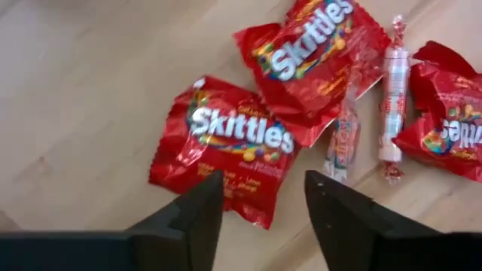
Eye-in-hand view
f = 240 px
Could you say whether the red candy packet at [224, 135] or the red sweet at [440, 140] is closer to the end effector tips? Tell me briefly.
It's the red candy packet.
